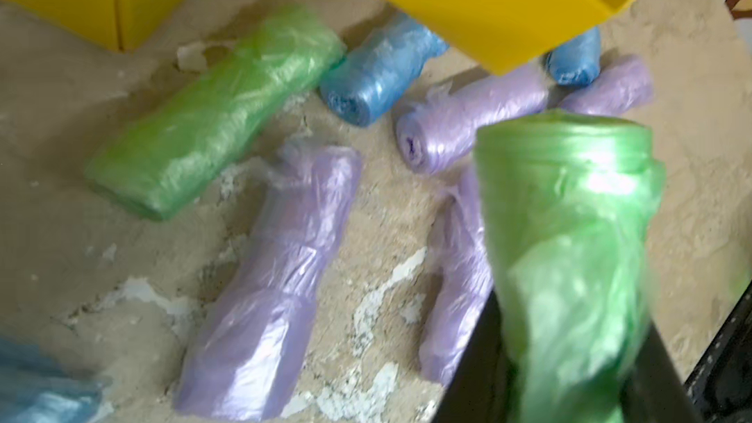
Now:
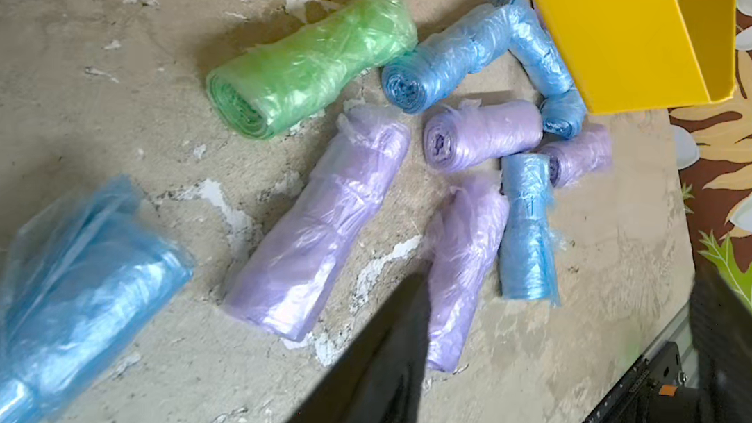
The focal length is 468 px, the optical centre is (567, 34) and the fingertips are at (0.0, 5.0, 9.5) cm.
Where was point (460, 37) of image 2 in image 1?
[401, 25]
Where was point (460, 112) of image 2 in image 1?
[425, 106]
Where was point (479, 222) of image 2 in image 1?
[477, 218]
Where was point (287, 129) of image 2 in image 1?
[198, 198]
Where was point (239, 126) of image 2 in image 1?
[144, 212]
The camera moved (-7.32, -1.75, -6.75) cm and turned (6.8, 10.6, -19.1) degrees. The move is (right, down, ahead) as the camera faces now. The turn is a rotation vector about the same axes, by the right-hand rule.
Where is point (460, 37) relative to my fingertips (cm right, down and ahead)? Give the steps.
In image 1: (401, 25)
Lens distortion: small
Corrected for the turn = (401, 25) rotated by (-6.8, -10.6, 19.1) degrees = (302, 8)
Shift in x = 302 − 460 = -158 px
Pixels from centre = 302 − 567 = -265 px
Depth = (focal length × move right − pixels from centre × move ahead) / shift = (468 × (-7.32) − (-265) × (-6.75)) / (-158) = (-3425.76 − 1788.75) / (-158) = -5214.51 / (-158) = 33.0 cm
Right of the camera = (x − centre x) × depth / focal length = (460 − 567) × 33.0 / 468 = -7.5 cm
Down from the camera = (y − centre y) × depth / focal length = (37 − 34) × 33.0 / 468 = 0.2 cm
Offset = (right, down, depth) − fingertips = (-7.5, 0.2, 33.0) − (0.0, 5.0, 9.5) = (-7.5, -4.8, 23.5) cm
Between the fingers? no
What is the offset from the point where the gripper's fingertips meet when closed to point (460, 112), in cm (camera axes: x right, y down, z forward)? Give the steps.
In image 1: (425, 106)
Lens distortion: small
Corrected for the turn = (425, 106) rotated by (-6.8, -10.6, 19.1) degrees = (293, 100)
Shift in x = 293 − 460 = -167 px
Pixels from centre = 293 − 567 = -274 px
Depth = (focal length × move right − pixels from centre × move ahead) / shift = (468 × (-7.32) − (-274) × (-6.75)) / (-167) = (-3425.76 − 1849.5) / (-167) = -5275.26 / (-167) = 31.6 cm
Right of the camera ≈ -7.2 cm
Down from the camera ≈ 5.0 cm
Offset = (right, down, depth) − fingertips = (-7.2, 5.0, 31.6) − (0.0, 5.0, 9.5) = (-7.2, 0.0, 22.1) cm
Between the fingers? no
